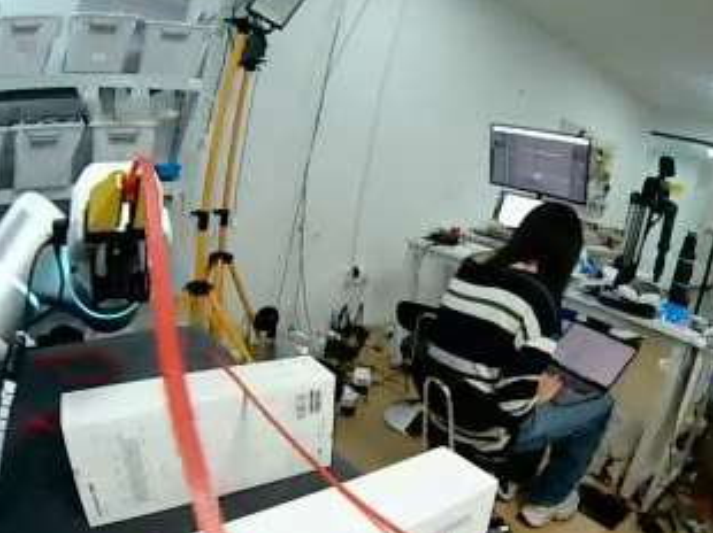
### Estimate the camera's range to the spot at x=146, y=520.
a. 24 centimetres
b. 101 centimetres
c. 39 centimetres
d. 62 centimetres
c

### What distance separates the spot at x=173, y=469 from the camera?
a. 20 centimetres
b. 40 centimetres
b

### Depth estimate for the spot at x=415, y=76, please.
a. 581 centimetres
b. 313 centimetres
b

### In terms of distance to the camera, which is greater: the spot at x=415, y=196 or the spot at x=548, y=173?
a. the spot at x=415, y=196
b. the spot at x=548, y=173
a

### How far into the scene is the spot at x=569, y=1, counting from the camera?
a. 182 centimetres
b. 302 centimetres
b

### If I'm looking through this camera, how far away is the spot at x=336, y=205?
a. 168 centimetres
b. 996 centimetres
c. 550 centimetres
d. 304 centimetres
d

